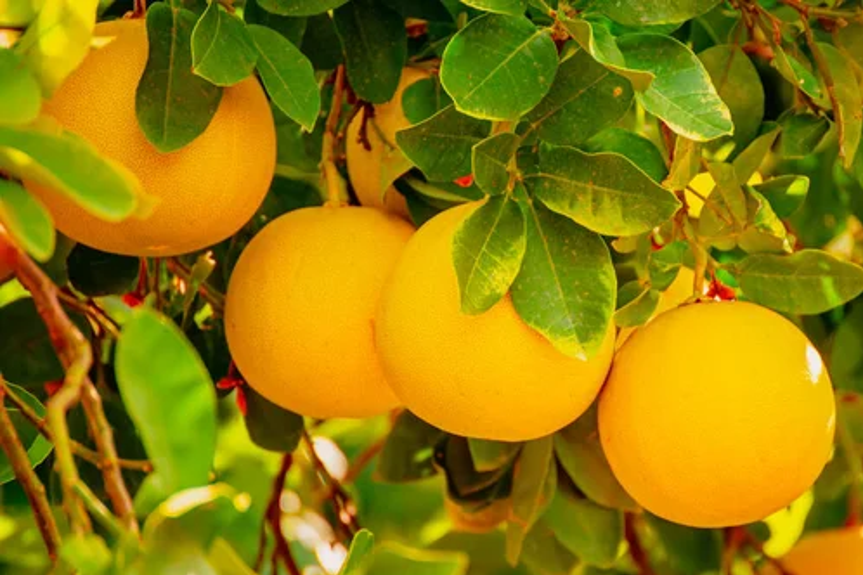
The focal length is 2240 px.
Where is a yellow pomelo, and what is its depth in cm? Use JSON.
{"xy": [175, 177], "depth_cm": 106.4}
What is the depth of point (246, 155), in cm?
109.2
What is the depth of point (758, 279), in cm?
114.3
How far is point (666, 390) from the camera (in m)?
1.081
